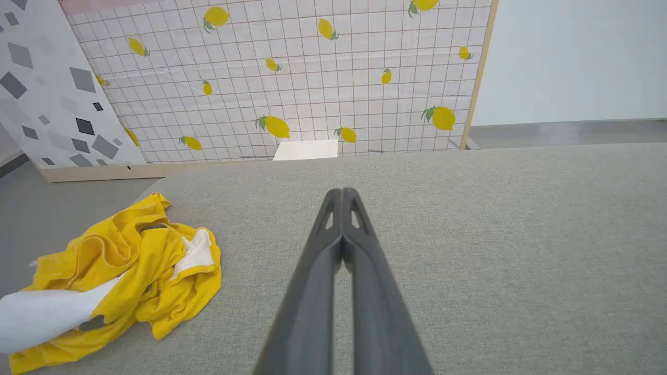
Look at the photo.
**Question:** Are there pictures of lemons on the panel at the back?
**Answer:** Yes, several lemons.

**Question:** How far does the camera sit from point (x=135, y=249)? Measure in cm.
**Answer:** 20.6

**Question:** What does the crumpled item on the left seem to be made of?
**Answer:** Soft fabric.

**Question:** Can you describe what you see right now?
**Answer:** I see my gripper over a plain grey surface, with a crumpled yellow and white cloth on the left and a white gridded panel decorated with lemons at the back.

